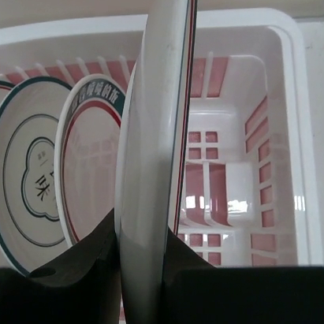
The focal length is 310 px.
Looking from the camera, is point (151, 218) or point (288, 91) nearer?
point (151, 218)

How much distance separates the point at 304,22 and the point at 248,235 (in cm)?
28.8

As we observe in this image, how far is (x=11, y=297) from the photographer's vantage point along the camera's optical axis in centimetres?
3.5

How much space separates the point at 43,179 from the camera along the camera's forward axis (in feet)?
0.821

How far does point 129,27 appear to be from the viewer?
25.4 cm

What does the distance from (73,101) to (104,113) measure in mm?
65

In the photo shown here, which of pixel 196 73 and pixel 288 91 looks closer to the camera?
pixel 288 91

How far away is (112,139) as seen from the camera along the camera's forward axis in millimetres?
280

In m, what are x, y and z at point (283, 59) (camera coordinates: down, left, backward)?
(-0.078, -0.092, -0.242)

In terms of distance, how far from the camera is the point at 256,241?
0.304 metres

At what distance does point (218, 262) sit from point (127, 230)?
27.6 centimetres

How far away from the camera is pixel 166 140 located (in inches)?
3.18

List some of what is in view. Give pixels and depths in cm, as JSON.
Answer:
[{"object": "rack", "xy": [292, 122], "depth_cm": 23.1}]

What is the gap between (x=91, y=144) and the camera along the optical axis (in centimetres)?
25.9

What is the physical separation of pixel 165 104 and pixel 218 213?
260mm

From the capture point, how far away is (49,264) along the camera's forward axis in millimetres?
79

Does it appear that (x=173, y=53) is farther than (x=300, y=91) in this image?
No

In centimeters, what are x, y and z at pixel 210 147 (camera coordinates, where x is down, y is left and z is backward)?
(-1.6, -5.6, -36.7)
